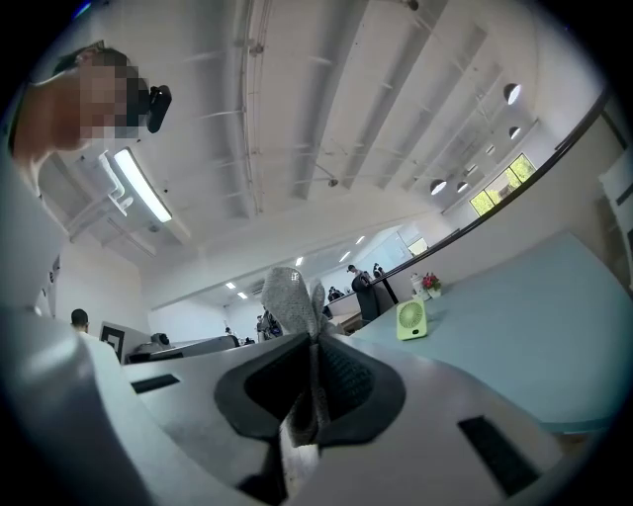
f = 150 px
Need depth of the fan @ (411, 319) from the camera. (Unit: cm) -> It's about 50.8cm away.
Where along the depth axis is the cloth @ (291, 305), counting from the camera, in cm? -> Roughly 11.1cm.
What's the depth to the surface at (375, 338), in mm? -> Close to 688mm.
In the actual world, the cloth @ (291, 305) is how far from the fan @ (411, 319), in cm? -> About 60.3cm.
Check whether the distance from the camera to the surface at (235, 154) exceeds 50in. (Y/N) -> Y
